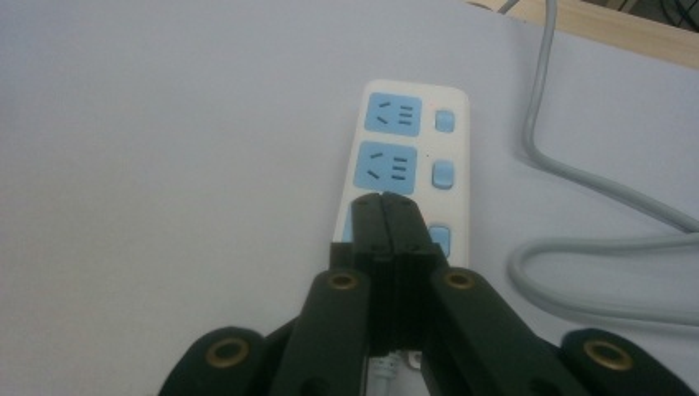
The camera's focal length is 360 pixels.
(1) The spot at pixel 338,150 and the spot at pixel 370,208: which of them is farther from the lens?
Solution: The spot at pixel 338,150, it's more distant.
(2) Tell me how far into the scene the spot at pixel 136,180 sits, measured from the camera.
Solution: 0.237 m from the camera.
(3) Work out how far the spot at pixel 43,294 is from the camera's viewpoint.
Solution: It's 0.200 m away.
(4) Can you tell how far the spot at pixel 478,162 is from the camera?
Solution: Depth: 0.245 m.
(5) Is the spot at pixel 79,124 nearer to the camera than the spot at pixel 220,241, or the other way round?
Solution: The spot at pixel 220,241 is nearer the lens.
